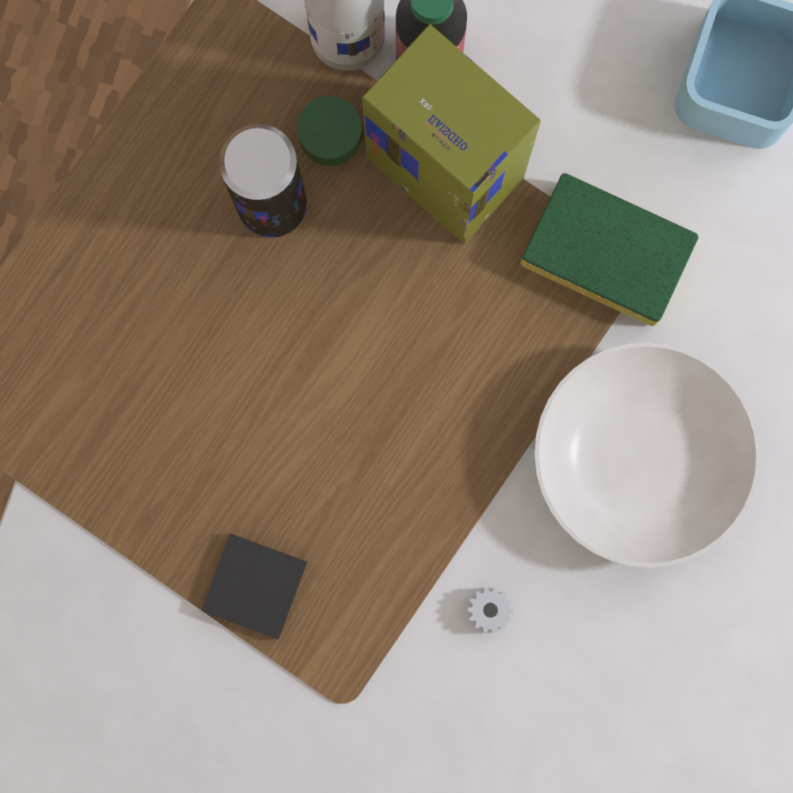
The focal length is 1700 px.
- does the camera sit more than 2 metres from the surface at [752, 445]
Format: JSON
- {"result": false}
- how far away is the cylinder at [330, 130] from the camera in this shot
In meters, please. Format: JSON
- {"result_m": 1.27}
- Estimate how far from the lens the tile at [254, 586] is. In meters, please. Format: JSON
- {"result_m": 1.25}
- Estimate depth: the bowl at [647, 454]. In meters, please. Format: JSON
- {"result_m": 1.27}
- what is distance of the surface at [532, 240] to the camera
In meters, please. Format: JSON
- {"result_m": 1.26}
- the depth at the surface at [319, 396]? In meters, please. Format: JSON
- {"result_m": 1.27}
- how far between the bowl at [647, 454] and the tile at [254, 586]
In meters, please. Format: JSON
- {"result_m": 0.31}
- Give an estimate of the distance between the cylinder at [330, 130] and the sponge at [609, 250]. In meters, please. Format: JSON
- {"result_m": 0.23}
